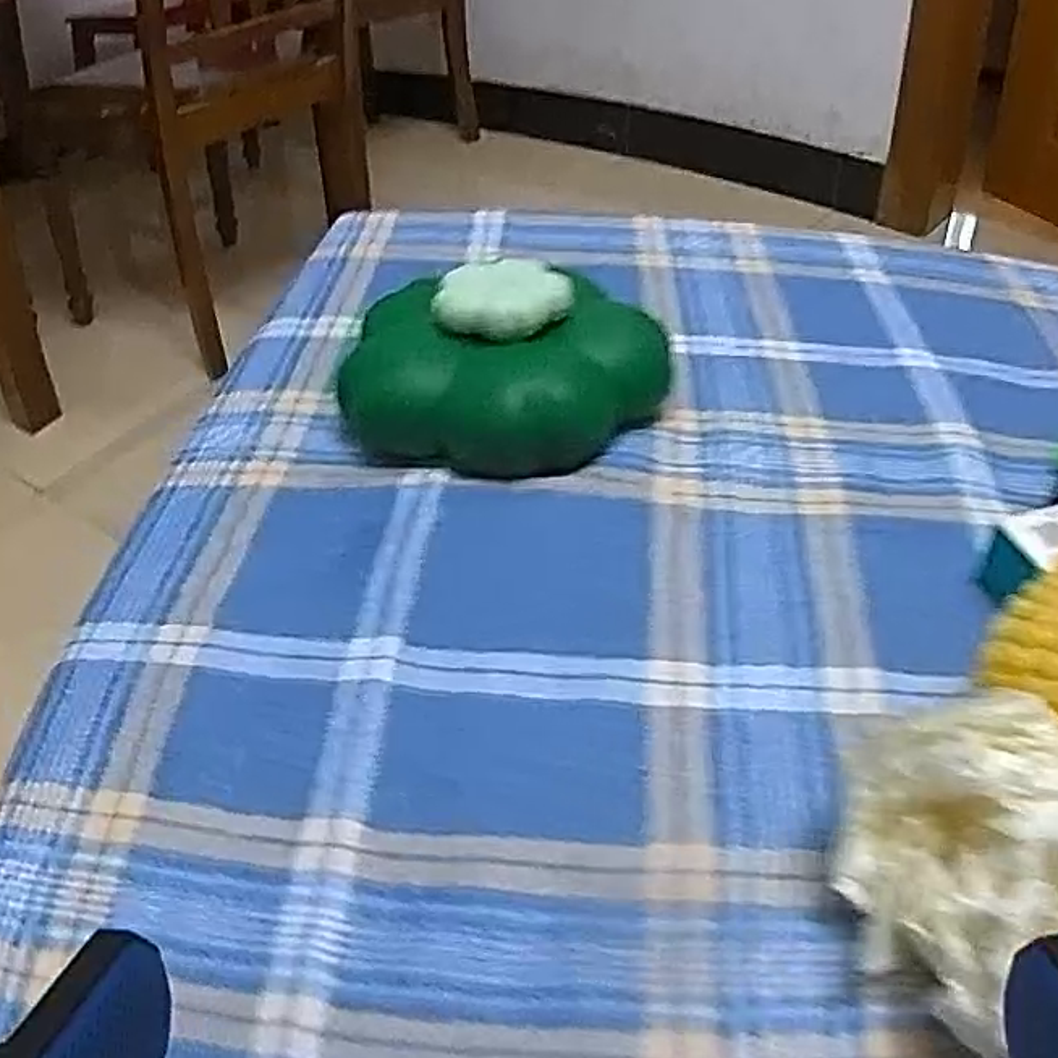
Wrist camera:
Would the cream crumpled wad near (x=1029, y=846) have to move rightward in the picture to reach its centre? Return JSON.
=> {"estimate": "no"}
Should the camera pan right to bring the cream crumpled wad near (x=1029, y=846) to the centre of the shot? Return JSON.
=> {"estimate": "yes"}
